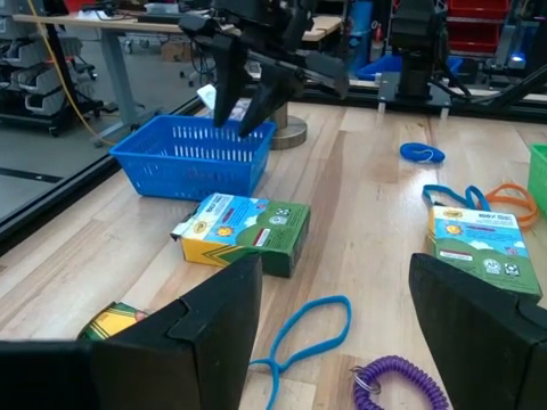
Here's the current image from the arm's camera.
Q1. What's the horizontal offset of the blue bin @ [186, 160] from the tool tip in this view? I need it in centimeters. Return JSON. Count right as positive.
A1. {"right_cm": -12.6}

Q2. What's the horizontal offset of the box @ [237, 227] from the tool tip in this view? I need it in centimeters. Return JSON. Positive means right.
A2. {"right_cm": -6.9}

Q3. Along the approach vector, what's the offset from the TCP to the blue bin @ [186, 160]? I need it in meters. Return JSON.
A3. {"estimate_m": 0.255}

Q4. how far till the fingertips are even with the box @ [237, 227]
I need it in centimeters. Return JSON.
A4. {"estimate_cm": 19.8}

